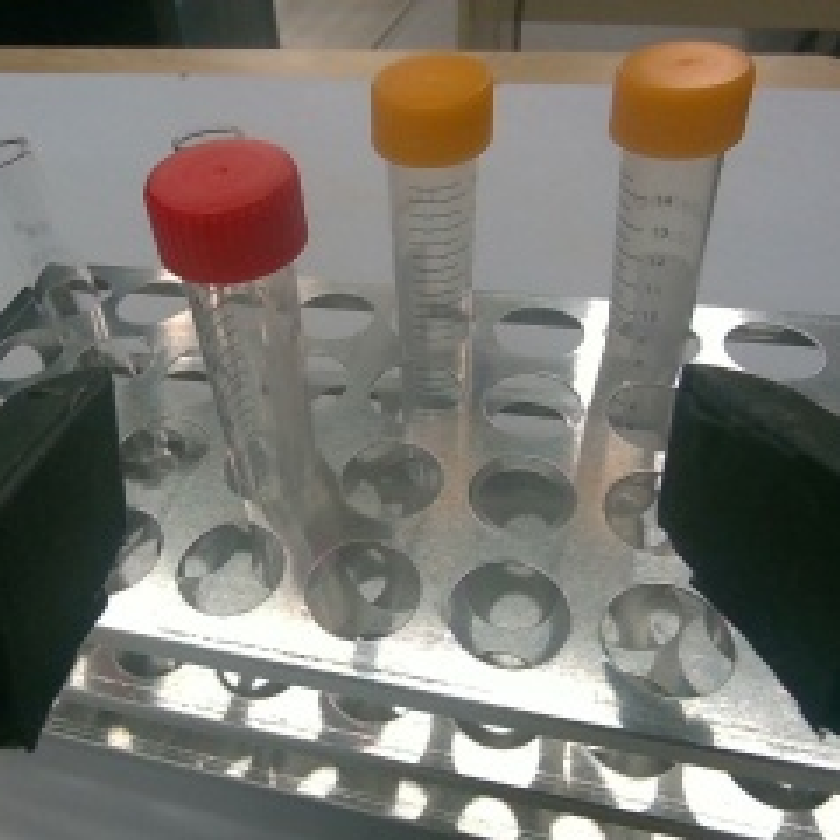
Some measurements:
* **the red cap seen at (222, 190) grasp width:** 2.0cm
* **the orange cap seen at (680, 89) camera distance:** 11.5cm
